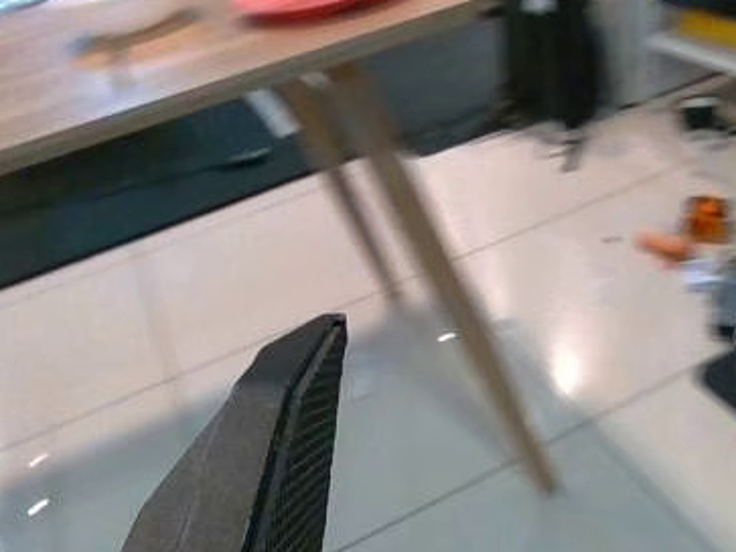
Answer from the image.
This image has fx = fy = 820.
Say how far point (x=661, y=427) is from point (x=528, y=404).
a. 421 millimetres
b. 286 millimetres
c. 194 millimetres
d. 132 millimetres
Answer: c. 194 millimetres
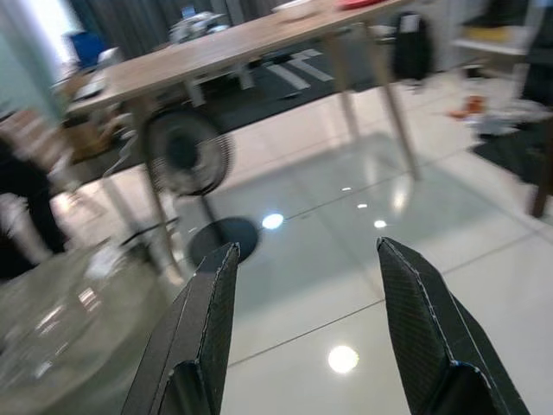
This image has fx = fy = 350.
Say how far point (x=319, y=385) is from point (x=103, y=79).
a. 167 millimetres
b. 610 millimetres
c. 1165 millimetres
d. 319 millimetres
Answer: c. 1165 millimetres
